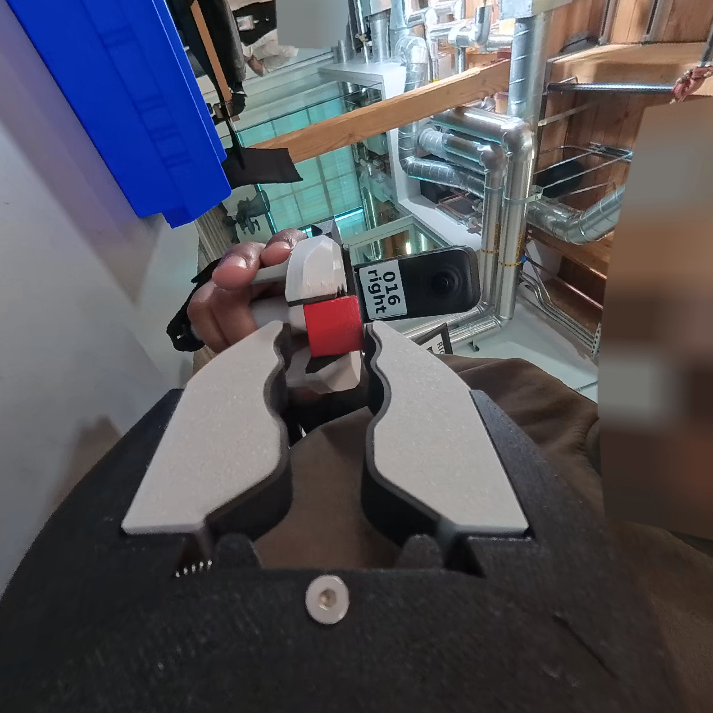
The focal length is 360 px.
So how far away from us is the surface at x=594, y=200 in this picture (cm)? 305.1
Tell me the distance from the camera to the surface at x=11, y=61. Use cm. 23.3
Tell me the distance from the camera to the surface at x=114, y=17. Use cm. 27.1
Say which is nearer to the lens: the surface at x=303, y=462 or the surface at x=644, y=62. surface at x=303, y=462
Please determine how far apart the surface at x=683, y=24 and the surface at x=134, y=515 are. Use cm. 349.1
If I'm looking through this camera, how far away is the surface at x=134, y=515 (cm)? 6.2
